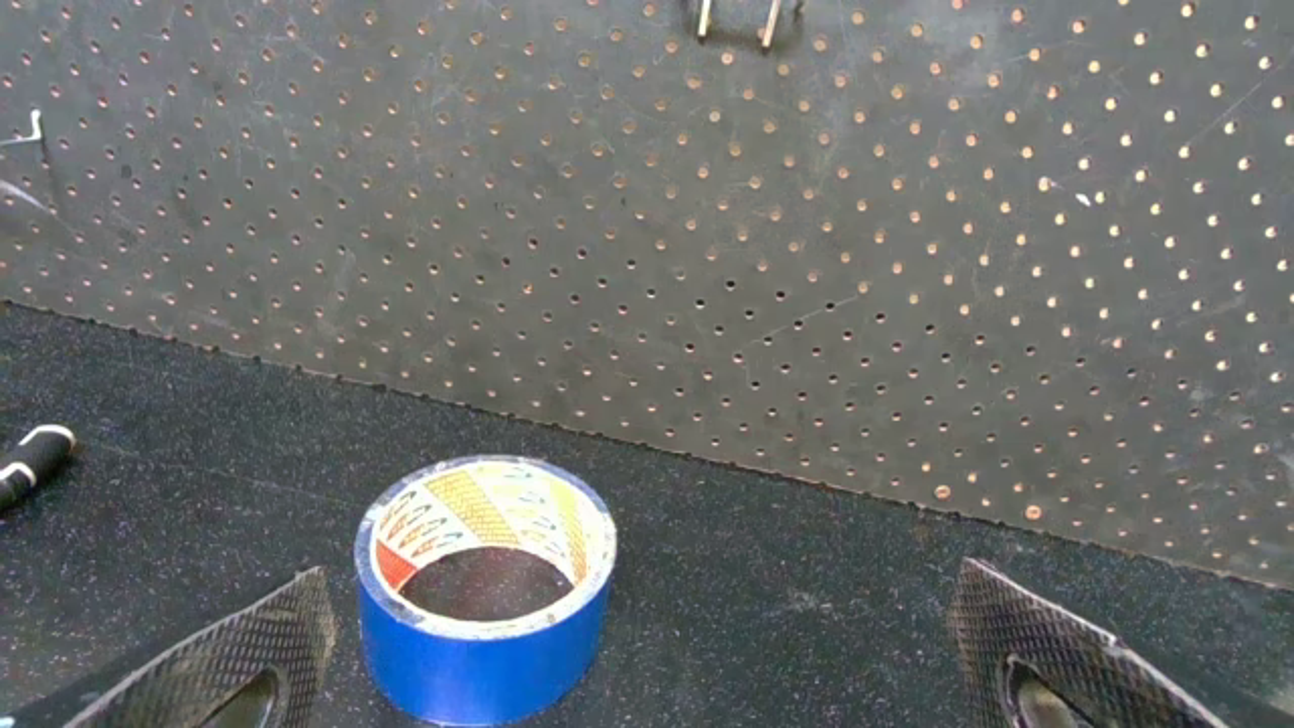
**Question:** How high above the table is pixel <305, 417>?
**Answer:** 0 cm.

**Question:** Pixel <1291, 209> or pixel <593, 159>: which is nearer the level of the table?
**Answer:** Pixel <593, 159>.

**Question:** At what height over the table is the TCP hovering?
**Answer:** 15 cm.

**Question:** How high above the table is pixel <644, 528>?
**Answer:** 0 cm.

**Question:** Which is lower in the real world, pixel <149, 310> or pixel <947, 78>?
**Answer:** Pixel <149, 310>.

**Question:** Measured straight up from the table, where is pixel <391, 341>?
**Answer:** 3 cm.

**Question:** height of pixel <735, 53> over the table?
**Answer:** 21 cm.

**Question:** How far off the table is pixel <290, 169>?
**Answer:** 12 cm.

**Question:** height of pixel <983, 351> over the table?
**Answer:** 10 cm.

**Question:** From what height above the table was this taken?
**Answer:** 23 cm.

